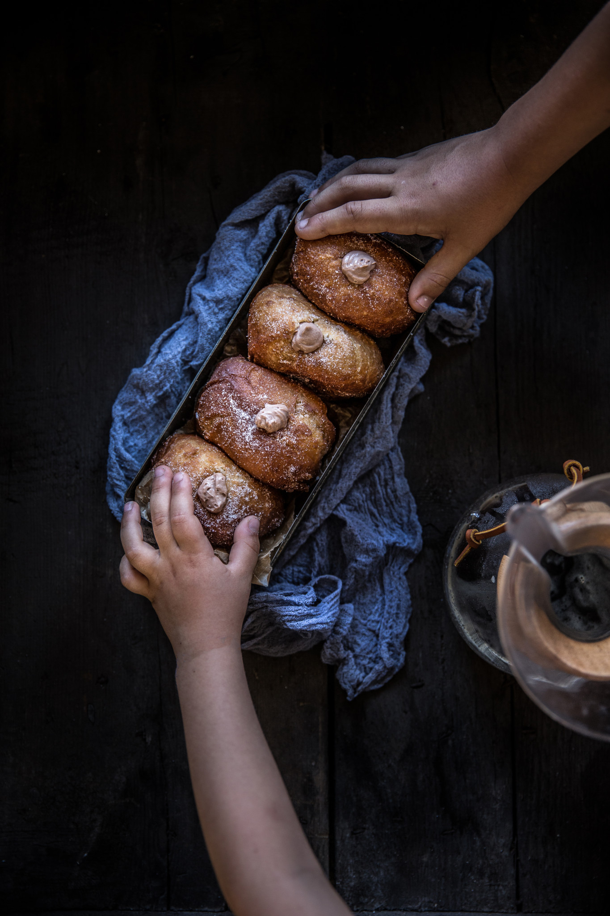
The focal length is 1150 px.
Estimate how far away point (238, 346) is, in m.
0.705
